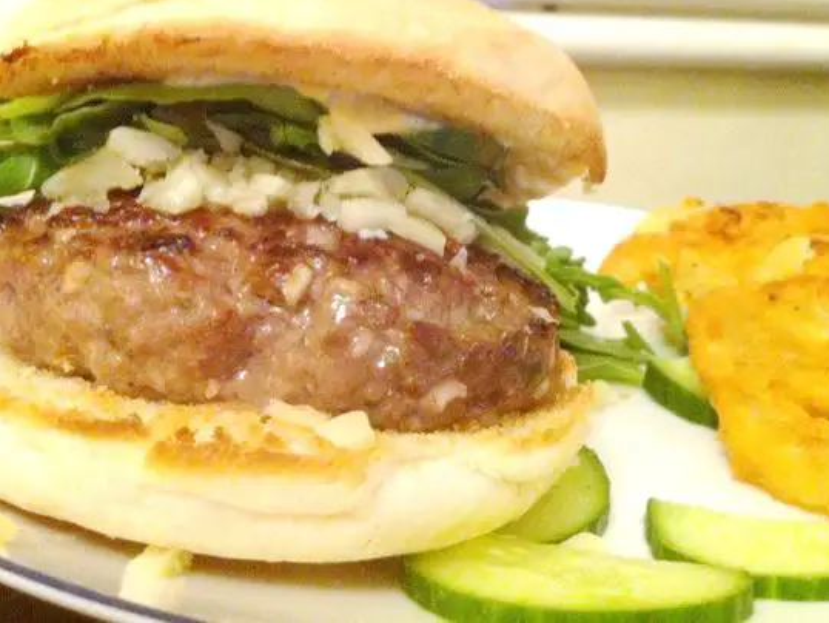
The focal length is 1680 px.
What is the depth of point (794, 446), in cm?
31.0
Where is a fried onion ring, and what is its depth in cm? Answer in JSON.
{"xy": [749, 245], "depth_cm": 38.8}
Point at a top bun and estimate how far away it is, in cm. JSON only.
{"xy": [308, 45], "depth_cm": 26.3}
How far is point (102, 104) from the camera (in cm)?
28.2
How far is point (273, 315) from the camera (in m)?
0.266
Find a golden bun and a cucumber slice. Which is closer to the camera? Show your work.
Golden bun: at (225, 461), depth ~ 25.4 cm
Cucumber slice: at (567, 505), depth ~ 29.2 cm
Compare the depths: 25.4 < 29.2
Closer: golden bun
